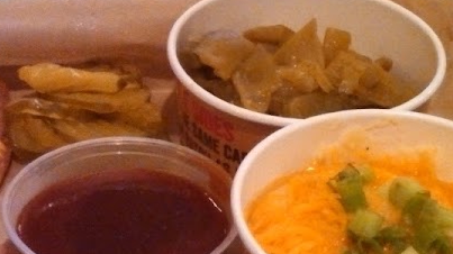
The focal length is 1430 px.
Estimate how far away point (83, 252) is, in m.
0.47
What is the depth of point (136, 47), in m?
0.55
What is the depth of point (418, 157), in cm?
47.2
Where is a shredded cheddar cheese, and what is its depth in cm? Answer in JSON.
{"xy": [323, 235], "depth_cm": 44.1}
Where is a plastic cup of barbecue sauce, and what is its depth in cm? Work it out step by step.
Location: (120, 235)
Opposite edges: (3, 221), (228, 246)
Apparent size = √((228 − 3)² + (246 − 221)²) = 226 px
True size ≈ 7.6 cm
Distance from the camera = focal length × true size ÷ apparent size = 1430 × 7.6 ÷ 226 = 48.1 cm
